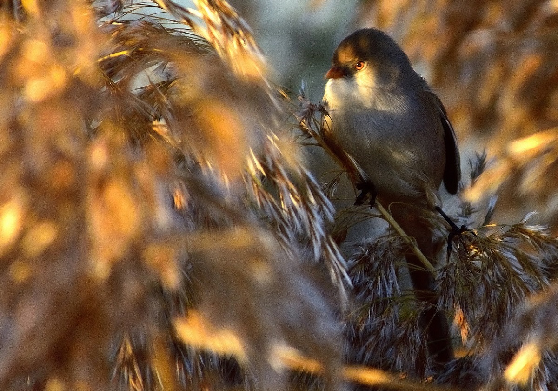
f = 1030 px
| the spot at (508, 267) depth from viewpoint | 12.7 inches |
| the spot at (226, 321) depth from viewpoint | 9.3 inches |
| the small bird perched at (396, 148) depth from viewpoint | 17.1 inches |
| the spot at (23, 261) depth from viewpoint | 9.4 inches |
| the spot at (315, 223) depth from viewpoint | 11.3 inches |
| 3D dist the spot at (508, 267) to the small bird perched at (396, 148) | 4.7 inches |
